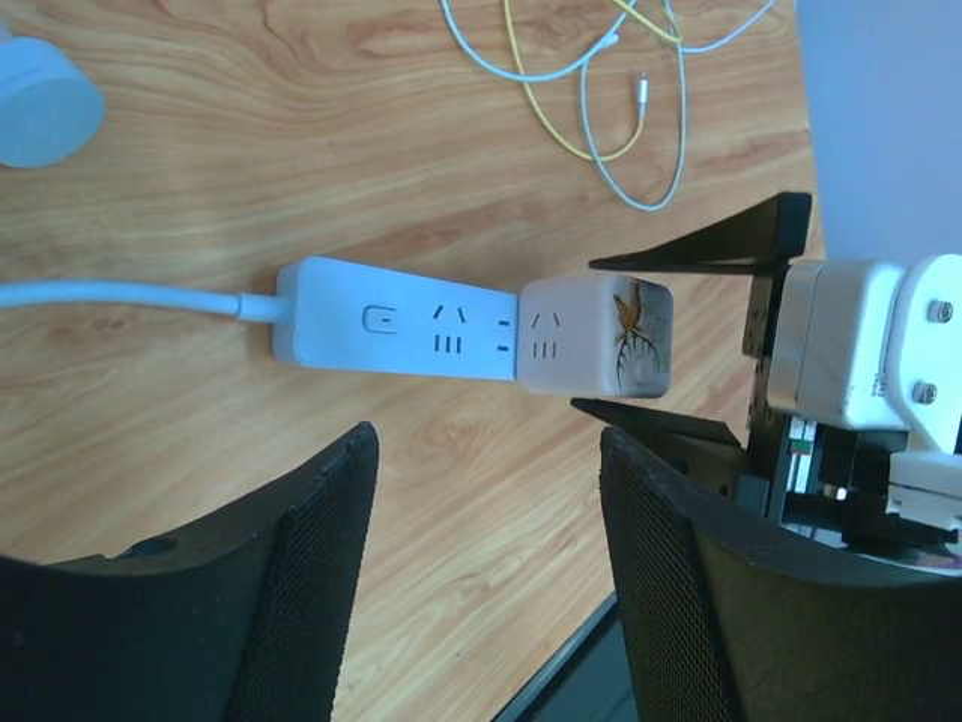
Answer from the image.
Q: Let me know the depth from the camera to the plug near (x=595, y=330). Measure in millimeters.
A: 259 mm.
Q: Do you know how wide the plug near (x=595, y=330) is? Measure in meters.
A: 0.074 m.
